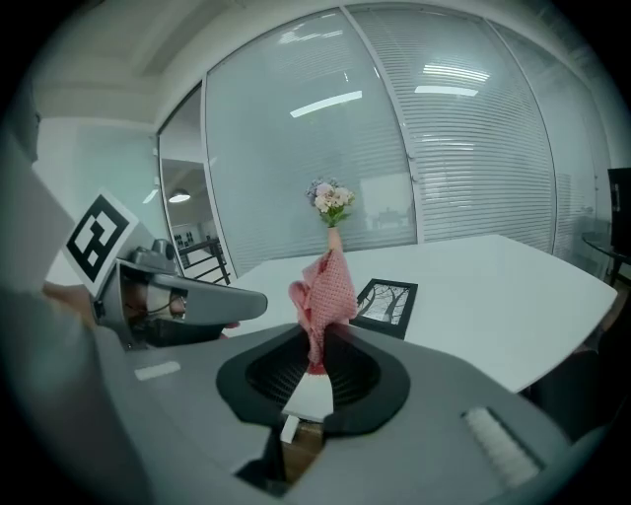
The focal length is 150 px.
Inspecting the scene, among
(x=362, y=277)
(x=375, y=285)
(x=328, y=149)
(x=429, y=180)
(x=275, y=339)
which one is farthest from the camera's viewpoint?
(x=328, y=149)

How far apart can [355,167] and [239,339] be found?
2.107 ft

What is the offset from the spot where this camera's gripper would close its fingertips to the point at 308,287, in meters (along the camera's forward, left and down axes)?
(0.003, 0.000, -0.025)

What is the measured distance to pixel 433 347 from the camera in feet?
0.501

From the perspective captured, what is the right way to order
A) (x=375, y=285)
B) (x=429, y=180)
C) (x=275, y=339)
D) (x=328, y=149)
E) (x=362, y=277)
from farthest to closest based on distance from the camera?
(x=328, y=149), (x=429, y=180), (x=362, y=277), (x=375, y=285), (x=275, y=339)

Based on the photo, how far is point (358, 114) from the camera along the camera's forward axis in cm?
46.6

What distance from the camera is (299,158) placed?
592 mm

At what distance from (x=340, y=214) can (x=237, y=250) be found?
666mm

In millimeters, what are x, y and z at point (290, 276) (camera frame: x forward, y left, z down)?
(499, 91, 89)

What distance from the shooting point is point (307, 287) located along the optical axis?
0.110 meters

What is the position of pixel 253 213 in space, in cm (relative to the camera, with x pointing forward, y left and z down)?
(73.6, 33.2, -19.4)

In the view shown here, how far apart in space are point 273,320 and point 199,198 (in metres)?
4.263

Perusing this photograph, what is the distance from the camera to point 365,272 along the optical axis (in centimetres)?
42.0

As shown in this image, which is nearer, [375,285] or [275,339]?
[275,339]

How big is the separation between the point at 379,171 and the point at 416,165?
0.149 meters

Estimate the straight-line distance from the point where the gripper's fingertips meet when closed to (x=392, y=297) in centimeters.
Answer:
23.5

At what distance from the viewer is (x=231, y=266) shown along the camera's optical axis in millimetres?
890

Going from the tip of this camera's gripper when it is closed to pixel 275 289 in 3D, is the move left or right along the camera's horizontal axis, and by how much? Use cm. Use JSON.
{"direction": "left", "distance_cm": 11.8}

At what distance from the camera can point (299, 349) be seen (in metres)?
0.087

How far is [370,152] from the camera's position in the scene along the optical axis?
0.508 m

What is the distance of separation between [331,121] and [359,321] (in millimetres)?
710

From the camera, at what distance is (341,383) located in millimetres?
76

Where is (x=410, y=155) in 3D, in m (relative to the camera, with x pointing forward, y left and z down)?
(0.450, -0.352, -0.359)

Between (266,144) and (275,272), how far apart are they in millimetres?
604

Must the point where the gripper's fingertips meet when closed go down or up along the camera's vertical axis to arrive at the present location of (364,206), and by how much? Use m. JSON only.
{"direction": "up", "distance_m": 0.233}

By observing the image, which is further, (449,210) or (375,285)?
(449,210)

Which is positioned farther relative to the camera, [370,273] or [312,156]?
[312,156]
